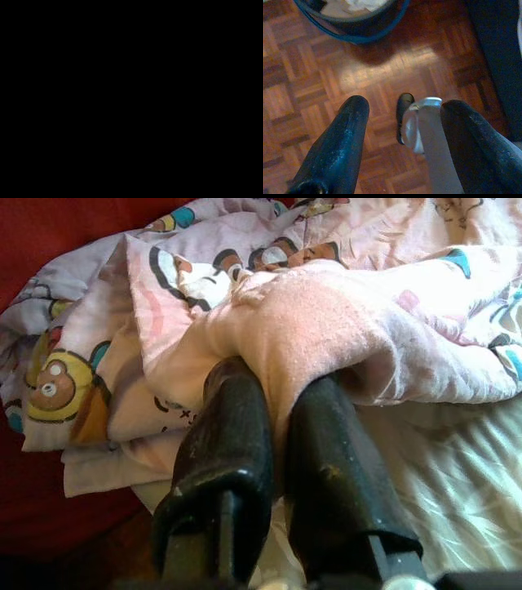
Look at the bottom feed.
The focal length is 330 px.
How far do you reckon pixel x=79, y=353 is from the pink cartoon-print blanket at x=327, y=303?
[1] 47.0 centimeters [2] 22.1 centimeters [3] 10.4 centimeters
2
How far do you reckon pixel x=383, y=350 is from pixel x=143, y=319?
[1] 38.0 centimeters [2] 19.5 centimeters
2
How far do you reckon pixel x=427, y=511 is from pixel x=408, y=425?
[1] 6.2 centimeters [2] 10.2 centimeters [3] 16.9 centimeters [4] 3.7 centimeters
1
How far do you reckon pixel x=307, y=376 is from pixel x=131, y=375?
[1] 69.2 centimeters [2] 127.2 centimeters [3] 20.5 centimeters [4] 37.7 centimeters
3
